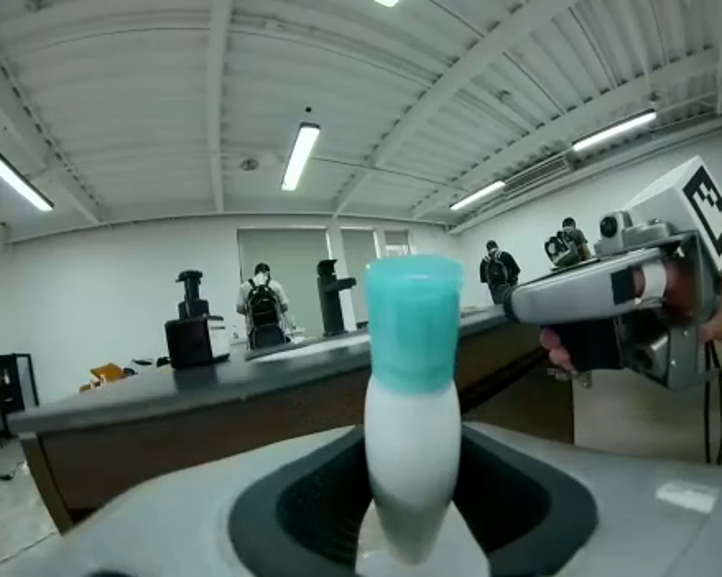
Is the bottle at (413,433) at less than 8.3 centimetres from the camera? yep
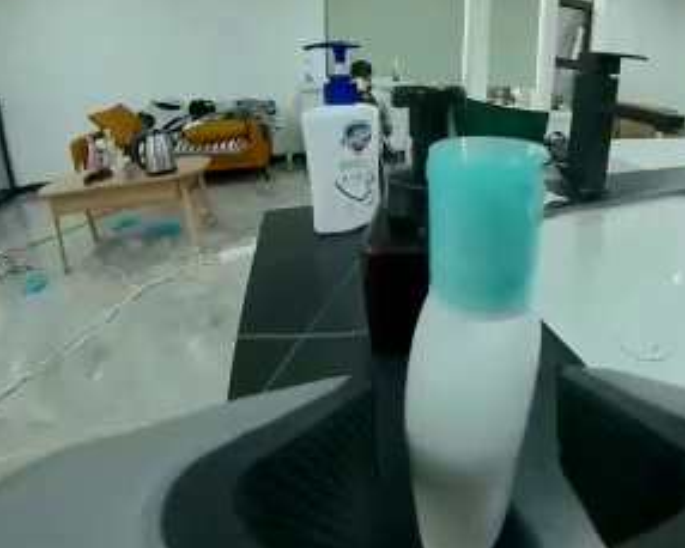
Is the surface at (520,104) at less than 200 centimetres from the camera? nope
